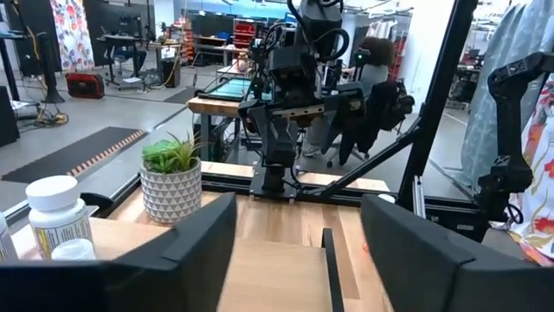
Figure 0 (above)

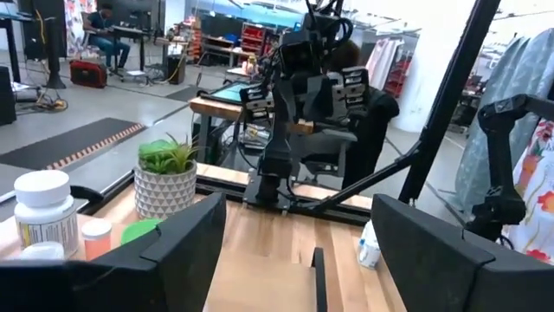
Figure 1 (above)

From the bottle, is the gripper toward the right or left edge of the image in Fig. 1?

Right

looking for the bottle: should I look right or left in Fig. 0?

Left

